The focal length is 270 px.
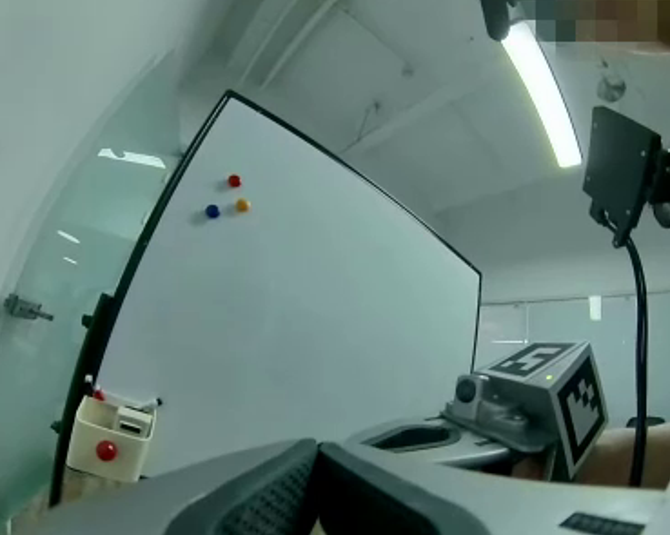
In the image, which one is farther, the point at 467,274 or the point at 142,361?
the point at 467,274

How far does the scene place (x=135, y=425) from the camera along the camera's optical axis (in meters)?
0.297

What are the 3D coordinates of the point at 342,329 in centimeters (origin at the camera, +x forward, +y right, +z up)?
(66.6, 1.9, -15.3)

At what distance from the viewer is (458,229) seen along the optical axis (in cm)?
370.9

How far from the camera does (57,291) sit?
33.10 inches

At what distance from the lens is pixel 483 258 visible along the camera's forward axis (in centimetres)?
334.2

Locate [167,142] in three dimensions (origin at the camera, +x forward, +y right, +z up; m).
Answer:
(1.557, -1.064, 0.849)

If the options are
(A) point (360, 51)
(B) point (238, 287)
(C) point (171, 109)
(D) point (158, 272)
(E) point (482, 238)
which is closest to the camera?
(D) point (158, 272)

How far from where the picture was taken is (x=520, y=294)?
290.4 centimetres

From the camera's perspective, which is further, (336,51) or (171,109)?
(336,51)

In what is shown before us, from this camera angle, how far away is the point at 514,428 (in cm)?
13.1

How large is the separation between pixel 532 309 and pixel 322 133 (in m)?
3.019

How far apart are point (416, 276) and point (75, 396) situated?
3.022 ft

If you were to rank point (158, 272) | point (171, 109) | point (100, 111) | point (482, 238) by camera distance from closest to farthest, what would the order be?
point (158, 272), point (100, 111), point (171, 109), point (482, 238)

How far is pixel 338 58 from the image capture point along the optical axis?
2216 mm

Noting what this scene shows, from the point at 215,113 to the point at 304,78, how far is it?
7.844ft

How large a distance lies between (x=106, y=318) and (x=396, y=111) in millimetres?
2965

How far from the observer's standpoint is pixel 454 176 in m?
3.248

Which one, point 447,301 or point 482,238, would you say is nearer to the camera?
point 447,301

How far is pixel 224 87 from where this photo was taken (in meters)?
2.181

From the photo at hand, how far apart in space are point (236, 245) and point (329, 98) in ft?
8.752

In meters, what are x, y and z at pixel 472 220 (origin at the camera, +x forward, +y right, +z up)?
(3.591, 1.880, 0.672)

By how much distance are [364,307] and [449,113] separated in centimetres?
263.9
